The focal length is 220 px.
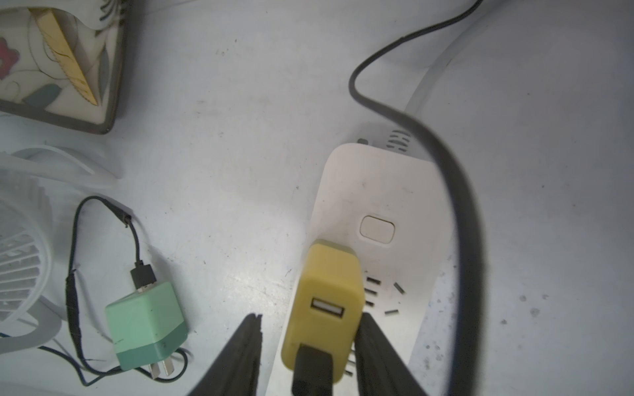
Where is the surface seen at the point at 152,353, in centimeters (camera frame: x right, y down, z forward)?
(-10.9, 10.0, 15.2)

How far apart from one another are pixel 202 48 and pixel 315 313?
0.590ft

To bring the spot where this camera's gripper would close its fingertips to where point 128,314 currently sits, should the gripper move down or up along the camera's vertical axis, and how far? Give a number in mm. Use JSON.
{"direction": "down", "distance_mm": 25}

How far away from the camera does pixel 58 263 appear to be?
18.7 centimetres

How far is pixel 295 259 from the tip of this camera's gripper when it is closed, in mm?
65

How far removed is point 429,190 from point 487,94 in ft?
0.245

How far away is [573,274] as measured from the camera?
0.136 m

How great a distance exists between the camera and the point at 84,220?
182 mm

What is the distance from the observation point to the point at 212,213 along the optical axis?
16.6 cm

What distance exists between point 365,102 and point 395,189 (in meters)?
0.062

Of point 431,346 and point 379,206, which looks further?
point 431,346

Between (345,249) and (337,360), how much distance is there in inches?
2.01

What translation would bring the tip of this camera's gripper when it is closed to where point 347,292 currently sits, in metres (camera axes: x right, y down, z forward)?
(0.013, -0.018, -0.012)

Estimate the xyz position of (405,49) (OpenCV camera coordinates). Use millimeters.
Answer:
(60, -89, 142)

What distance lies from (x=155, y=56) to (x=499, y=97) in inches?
9.38

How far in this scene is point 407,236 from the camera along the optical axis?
121 millimetres

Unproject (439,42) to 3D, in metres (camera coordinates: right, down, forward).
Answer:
(0.081, -0.091, 0.139)

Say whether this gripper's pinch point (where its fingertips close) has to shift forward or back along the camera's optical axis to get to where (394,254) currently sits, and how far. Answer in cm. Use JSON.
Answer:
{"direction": "forward", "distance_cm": 2.7}

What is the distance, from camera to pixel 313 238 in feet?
0.414

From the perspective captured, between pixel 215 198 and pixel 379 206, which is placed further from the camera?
pixel 215 198

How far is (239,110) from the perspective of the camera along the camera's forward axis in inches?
6.27

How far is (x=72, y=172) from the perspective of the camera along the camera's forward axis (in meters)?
0.180

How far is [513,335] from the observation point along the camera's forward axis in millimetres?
143

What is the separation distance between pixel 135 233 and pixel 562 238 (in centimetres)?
29.4

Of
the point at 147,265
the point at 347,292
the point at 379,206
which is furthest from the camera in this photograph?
the point at 147,265

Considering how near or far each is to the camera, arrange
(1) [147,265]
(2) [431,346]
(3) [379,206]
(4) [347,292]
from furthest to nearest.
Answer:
(1) [147,265], (2) [431,346], (3) [379,206], (4) [347,292]

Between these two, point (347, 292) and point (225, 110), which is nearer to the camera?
point (347, 292)
